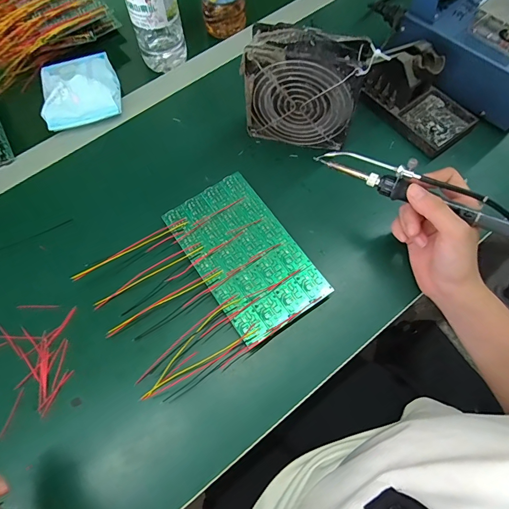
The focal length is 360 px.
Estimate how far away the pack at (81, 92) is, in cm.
46.7
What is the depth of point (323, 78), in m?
0.376
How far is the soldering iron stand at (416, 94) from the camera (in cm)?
42.6
